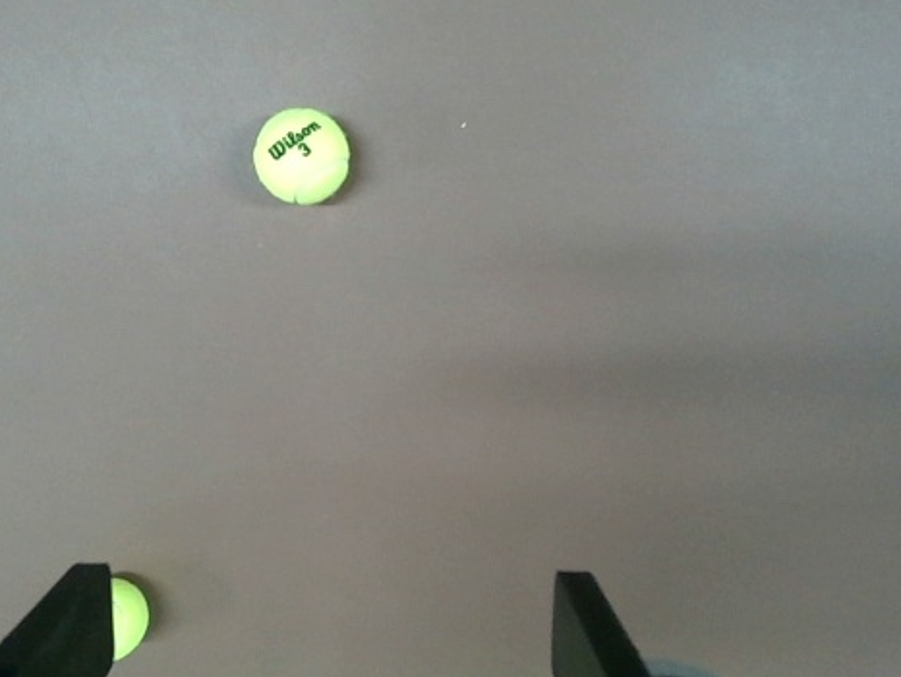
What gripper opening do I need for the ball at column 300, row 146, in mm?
68 millimetres or so.
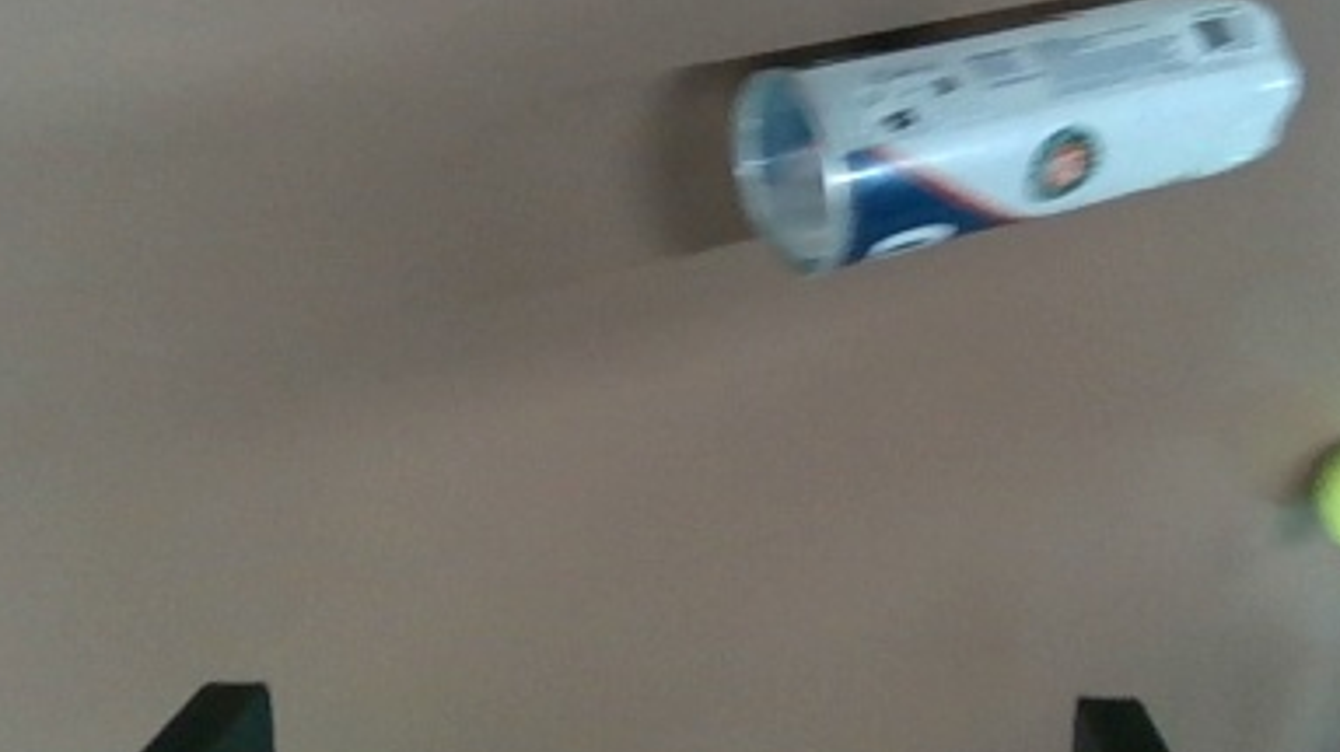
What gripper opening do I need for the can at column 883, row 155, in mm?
69 millimetres or so.
